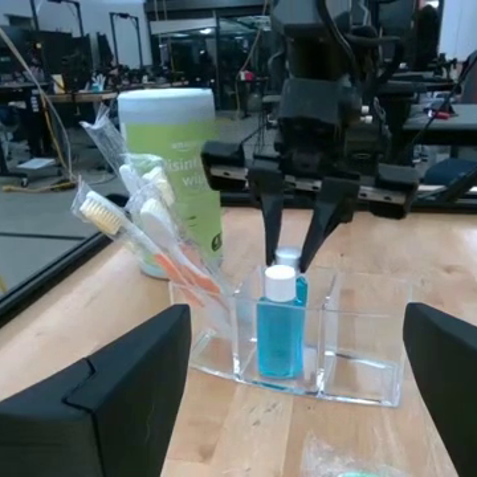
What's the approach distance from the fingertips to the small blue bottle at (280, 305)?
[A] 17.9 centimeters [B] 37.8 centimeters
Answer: [A] 17.9 centimeters
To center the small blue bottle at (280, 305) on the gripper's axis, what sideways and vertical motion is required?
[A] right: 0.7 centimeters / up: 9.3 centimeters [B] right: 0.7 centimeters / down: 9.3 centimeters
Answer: [B] right: 0.7 centimeters / down: 9.3 centimeters
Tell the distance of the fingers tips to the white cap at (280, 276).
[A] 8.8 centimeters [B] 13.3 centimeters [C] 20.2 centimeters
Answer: [C] 20.2 centimeters
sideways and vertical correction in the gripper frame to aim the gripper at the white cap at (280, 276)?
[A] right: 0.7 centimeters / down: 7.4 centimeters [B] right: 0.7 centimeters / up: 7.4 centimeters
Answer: [A] right: 0.7 centimeters / down: 7.4 centimeters
